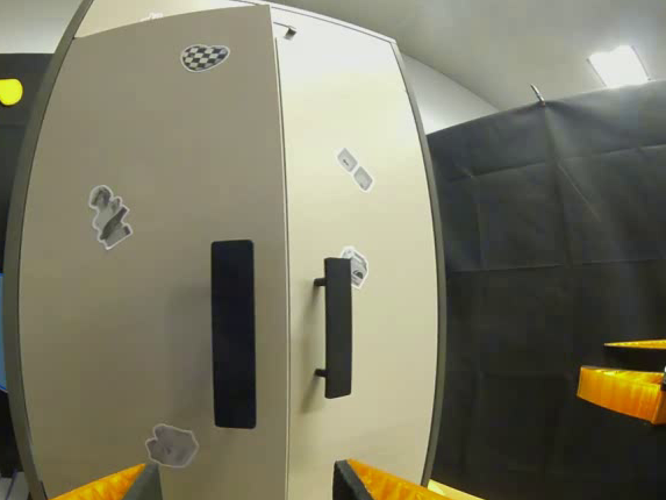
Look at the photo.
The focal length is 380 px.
Q1. Seen from the camera, which is farther off, point [188, 390] or point [464, 286]?
A1. point [464, 286]

Q2. Quick one: point [100, 23] nearer the lens than point [22, 285]? Yes or no?
A2. no

Q3. In the actual world, point [257, 93] is how far from point [188, 390]?
A3. approx. 28.5 cm

Q4. what's the real distance point [22, 285] to point [479, 180]
A4. approx. 134.5 cm

Q5. Which of point [257, 93] and point [479, 180] is the camera farther from?
A5. point [479, 180]

Q6. I'd like the distance from the camera to point [55, 378].
A6. approx. 24.0 cm

